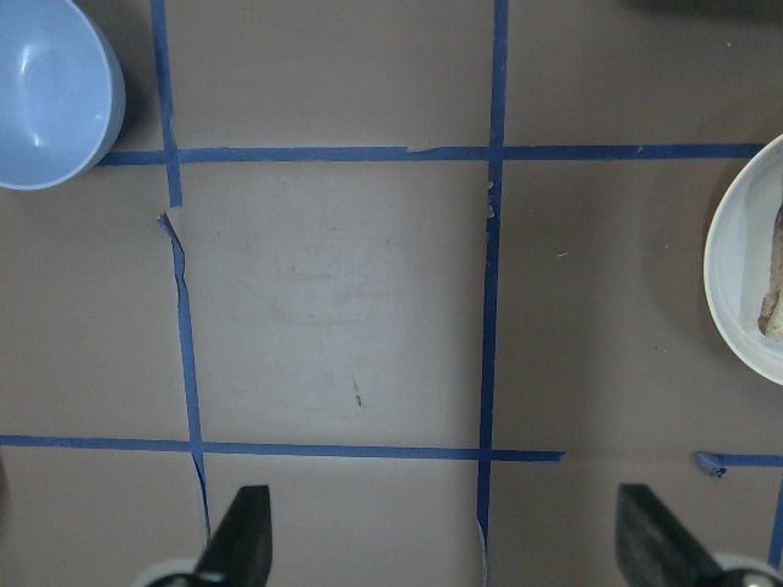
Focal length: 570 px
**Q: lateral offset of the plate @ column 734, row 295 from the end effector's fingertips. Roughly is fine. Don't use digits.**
two hundred thirty-three millimetres to the right

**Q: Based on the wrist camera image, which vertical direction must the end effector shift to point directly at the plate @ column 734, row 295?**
up

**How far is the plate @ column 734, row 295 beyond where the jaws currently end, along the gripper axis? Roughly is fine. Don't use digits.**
two hundred fifty-nine millimetres

